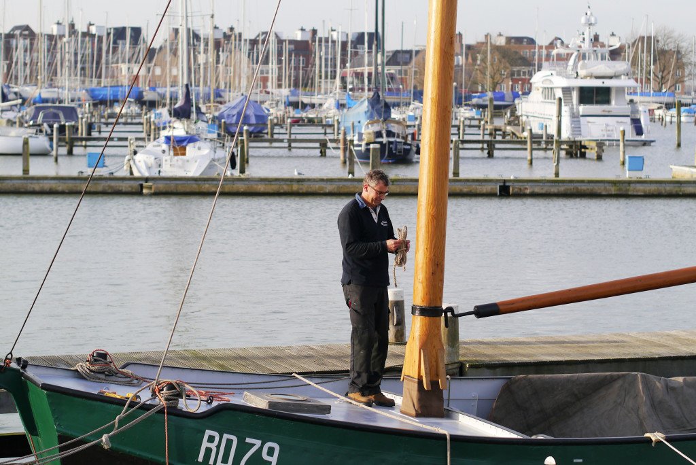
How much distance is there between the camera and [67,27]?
227ft

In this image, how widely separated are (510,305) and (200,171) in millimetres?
31485

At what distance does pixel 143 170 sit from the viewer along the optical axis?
37.8m

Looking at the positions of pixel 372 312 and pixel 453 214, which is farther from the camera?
pixel 453 214

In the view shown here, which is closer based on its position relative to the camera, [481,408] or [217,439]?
[217,439]

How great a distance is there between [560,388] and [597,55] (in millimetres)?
59118

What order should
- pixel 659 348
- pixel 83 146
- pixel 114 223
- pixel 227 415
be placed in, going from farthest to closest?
1. pixel 83 146
2. pixel 114 223
3. pixel 659 348
4. pixel 227 415

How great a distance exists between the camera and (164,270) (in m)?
21.5

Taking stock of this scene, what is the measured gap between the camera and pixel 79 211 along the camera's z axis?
29.4 metres

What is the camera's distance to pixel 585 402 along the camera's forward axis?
822 centimetres

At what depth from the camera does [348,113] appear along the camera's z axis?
57812mm

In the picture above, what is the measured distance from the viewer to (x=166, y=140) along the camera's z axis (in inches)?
1529

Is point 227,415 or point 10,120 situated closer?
point 227,415

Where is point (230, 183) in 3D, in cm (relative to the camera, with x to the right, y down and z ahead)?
(-353, -146, 3166)

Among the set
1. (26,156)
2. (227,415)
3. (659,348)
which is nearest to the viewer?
(227,415)

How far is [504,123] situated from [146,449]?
7512cm

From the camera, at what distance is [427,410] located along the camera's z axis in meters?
7.20

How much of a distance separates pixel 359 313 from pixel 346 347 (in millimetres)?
3136

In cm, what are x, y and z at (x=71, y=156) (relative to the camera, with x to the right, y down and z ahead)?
(-1420, -390, 5400)

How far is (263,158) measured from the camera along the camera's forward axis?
5497 cm

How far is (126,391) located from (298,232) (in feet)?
62.5

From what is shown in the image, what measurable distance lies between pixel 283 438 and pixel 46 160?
159 feet

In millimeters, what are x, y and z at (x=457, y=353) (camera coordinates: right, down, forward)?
(1035, 1151, 9969)
